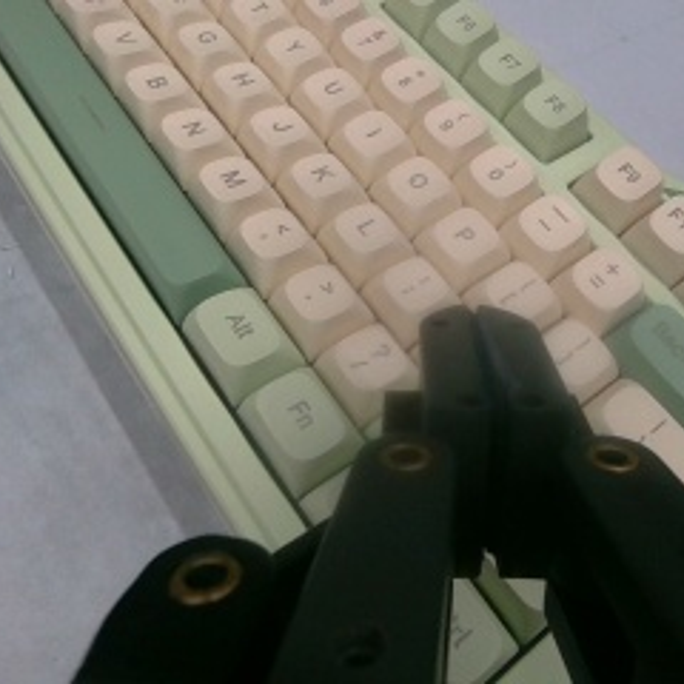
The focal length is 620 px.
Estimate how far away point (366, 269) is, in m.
0.141
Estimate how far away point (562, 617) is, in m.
0.073
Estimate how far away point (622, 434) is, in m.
0.129
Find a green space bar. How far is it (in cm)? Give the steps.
Position in the image: (163, 235)
Opposite edges: (71, 167), (133, 126)
Span in pixels = √((133 - 71)² + (167 - 126)²) = 74 px
Actual span ≈ 1.8 cm
Depth = focal length × actual span / span in pixels = 620 × 1.8 / 74 = 15.1 cm
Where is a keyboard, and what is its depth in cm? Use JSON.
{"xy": [314, 169], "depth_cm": 15.1}
